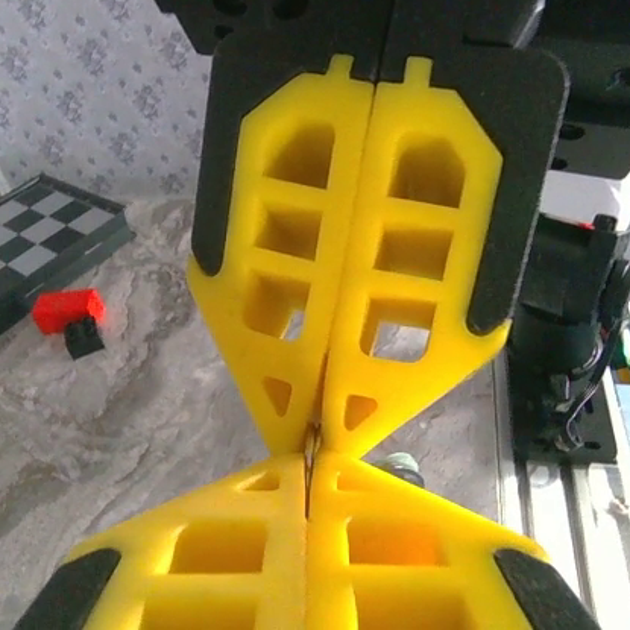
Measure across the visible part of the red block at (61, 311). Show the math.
Actual size ≈ 6.9 cm
Endpoints: (32, 314), (103, 308)
Apparent size = sqrt((103 - 32)^2 + (314 - 308)^2) = 71 px
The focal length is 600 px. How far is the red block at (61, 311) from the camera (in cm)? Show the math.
Depth = focal length * actual size / apparent size = 600 * 6.9 / 71 = 58.3 cm
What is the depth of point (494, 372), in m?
0.488
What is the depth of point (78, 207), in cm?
70.8
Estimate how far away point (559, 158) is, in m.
0.133
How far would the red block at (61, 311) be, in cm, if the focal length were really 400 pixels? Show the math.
Depth = focal length * actual size / apparent size = 400 * 6.9 / 71 = 38.9 cm
